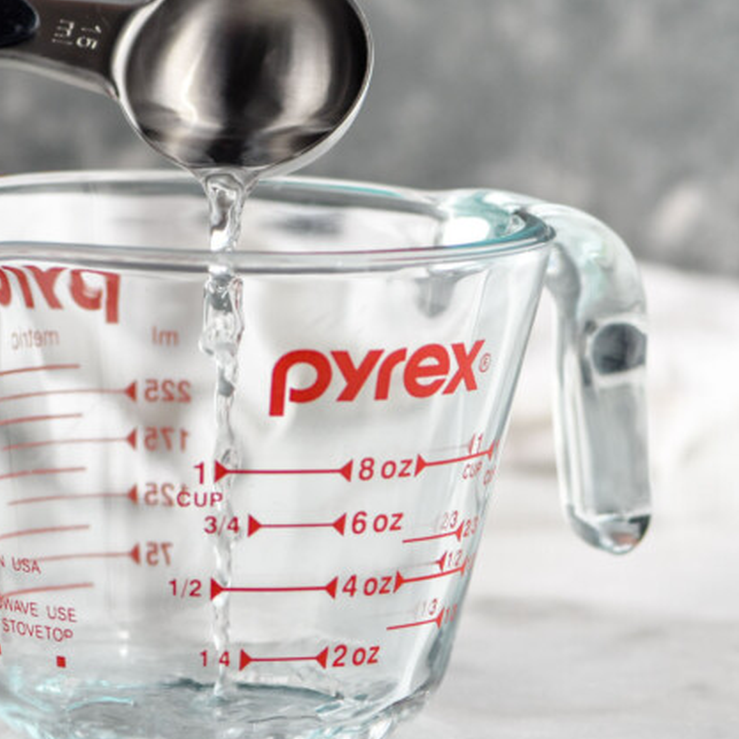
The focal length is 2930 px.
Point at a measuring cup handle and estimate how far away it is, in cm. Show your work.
Position in the image: (599, 380)
Edge pixels: (585, 213), (614, 550)
Size in pixels = √((614 − 585)² + (550 − 213)²) = 338 px
Real size ≈ 5.2 cm
Distance from the camera = focal length × real size / size in pixels = 2930 × 5.2 / 338 = 45.1 cm
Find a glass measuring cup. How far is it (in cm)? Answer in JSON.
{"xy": [314, 451], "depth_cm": 42.3}
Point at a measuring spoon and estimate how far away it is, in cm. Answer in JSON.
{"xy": [149, 59], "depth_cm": 45.4}
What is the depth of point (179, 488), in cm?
42.3
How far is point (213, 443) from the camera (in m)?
0.42
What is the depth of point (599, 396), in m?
0.45
